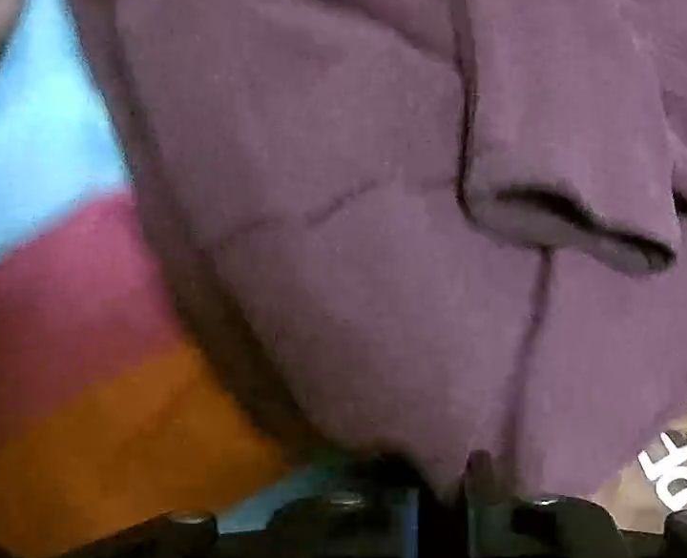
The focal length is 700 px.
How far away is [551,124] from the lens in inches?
9.93

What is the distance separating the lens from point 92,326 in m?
0.147

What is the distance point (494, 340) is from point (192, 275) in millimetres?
98

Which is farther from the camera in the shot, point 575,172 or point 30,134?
point 575,172

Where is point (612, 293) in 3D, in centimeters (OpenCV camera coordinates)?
(9.7, 0.5, 24.5)

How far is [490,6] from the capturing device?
0.893ft

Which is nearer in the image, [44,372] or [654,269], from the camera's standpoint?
[44,372]

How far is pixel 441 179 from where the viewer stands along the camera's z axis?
237 mm

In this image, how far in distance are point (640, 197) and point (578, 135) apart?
33mm

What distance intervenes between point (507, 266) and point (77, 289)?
0.140 meters

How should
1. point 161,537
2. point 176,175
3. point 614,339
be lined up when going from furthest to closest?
point 614,339 > point 176,175 > point 161,537

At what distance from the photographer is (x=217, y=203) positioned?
0.540 feet

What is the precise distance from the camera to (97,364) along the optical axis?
0.144m

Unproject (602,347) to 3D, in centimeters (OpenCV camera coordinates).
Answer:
(8.8, 2.3, 23.2)

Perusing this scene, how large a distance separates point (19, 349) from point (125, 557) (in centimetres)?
7.5

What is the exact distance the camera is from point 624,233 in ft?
0.803

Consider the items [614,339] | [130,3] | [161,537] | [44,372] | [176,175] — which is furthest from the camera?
[614,339]

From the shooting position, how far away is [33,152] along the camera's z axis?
0.157 metres

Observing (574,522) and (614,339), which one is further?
(614,339)

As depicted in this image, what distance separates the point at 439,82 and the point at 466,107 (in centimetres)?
1.4

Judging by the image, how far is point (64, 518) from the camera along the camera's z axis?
0.131 metres

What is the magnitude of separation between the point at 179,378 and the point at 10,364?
0.038 metres

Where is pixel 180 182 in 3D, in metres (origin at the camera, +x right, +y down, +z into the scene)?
(-0.038, -0.022, 0.164)
